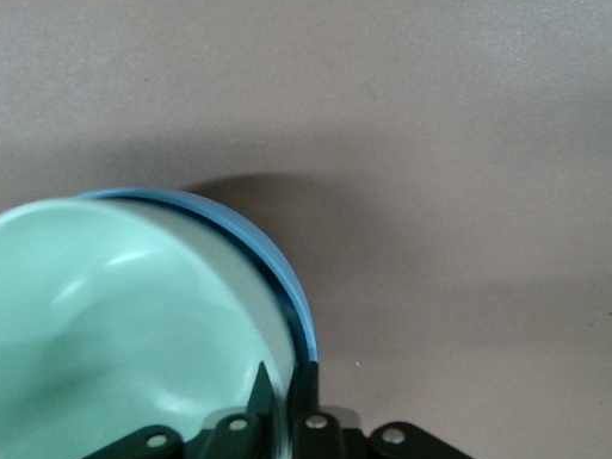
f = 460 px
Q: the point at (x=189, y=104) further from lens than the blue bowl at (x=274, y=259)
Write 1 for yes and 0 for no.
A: 1
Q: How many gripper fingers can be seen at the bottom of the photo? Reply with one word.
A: Two
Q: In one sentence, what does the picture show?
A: A black gripper is at the rim of a pale green bowl that sits inside a blue one, above a plain greyish-brown surface.
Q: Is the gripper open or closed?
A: Closed on the bowl's rim
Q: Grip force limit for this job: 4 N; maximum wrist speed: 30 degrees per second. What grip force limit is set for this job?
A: 4 N
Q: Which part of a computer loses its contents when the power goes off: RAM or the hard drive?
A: RAM
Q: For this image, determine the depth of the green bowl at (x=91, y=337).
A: Estimated at 18.2 cm.
